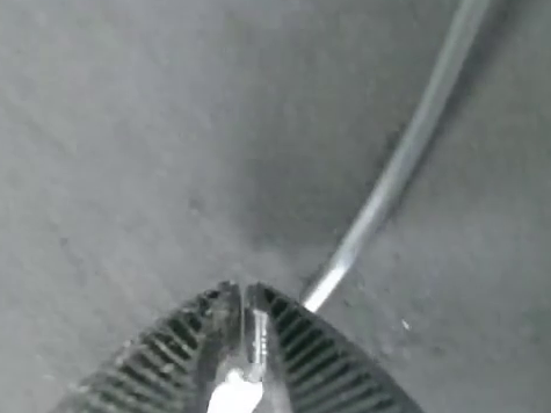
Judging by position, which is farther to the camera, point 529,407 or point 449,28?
point 529,407

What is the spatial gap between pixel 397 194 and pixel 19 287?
0.351 feet

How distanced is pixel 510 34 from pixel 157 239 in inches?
3.72

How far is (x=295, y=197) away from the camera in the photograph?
12.8 cm

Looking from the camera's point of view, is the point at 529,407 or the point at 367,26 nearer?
the point at 367,26

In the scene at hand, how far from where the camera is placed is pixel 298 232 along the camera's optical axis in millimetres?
131

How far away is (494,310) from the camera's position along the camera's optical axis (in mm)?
132

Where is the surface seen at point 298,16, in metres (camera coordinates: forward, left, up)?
(0.114, -0.005, 0.040)

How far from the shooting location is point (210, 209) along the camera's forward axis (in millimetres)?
132

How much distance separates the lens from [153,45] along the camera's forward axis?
0.393 ft

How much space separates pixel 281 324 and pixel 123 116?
6.2 centimetres

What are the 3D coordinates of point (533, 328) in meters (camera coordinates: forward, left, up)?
(0.132, -0.065, -0.031)

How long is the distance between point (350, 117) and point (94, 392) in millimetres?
77

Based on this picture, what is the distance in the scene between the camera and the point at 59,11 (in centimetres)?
12.0

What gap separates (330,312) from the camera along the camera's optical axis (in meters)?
0.14

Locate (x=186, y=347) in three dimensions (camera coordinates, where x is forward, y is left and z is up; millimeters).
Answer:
(101, 17, -27)

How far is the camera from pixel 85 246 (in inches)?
5.54

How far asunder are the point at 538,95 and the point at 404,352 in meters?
0.07

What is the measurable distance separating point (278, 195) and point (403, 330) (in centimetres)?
4.9

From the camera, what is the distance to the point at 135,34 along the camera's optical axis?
11.9 cm
